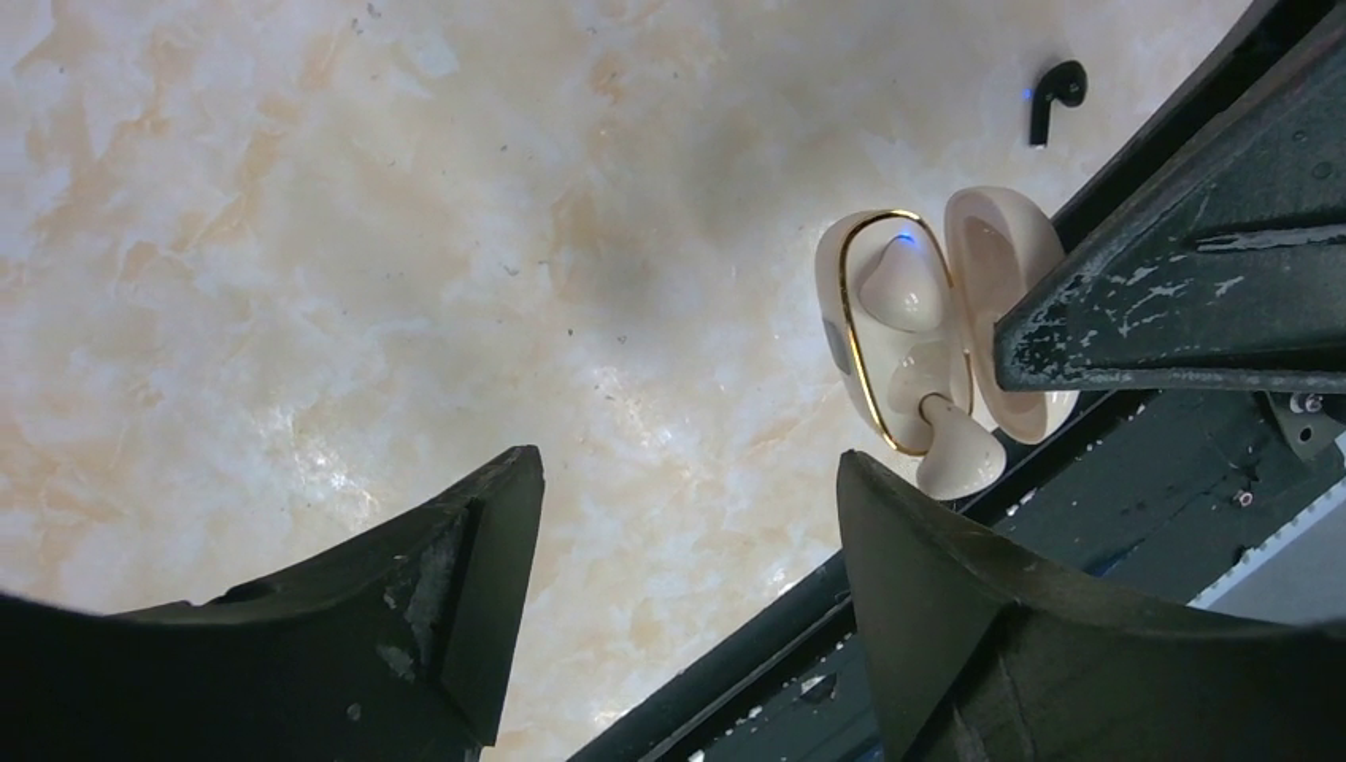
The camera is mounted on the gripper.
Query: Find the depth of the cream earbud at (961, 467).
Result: About 13.6 centimeters.
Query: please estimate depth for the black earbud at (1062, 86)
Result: About 25.8 centimeters.
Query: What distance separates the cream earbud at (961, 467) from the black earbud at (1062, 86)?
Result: About 19.8 centimeters.
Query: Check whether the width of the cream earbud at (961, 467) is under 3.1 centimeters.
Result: Yes.
